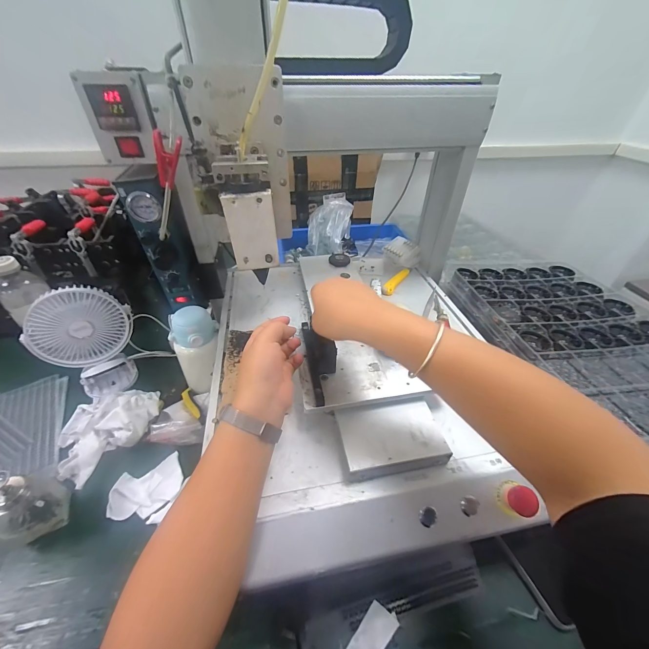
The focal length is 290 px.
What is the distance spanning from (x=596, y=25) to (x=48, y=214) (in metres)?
1.818

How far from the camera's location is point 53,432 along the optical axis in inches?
20.20

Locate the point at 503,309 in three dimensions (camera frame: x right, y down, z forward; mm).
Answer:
(326, -27, 529)

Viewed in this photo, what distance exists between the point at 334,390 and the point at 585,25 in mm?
1491

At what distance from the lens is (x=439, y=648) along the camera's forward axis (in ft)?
1.099

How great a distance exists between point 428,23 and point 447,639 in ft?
5.589

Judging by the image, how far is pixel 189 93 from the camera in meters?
0.315

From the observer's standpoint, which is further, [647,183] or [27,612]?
[647,183]

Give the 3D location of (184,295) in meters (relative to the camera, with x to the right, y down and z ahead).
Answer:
(-0.262, -0.053, 0.542)

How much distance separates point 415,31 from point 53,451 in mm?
1678

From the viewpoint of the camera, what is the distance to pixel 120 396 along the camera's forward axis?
0.533m

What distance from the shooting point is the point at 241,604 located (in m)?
0.351

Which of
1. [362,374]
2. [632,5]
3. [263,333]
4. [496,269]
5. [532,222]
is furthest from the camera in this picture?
[532,222]

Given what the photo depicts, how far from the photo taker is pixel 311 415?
1.280ft

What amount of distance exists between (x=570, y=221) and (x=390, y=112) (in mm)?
1193

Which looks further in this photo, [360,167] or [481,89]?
[360,167]

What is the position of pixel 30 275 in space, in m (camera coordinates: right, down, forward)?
(-0.558, -0.093, 0.552)

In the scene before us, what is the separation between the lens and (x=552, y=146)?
116.2cm

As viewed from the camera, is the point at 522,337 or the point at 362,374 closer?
the point at 362,374

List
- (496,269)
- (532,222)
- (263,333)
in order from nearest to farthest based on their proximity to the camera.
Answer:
1. (263,333)
2. (496,269)
3. (532,222)

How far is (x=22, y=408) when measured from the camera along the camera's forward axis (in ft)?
1.827

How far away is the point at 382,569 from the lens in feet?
1.191

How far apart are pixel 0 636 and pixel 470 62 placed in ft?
6.066
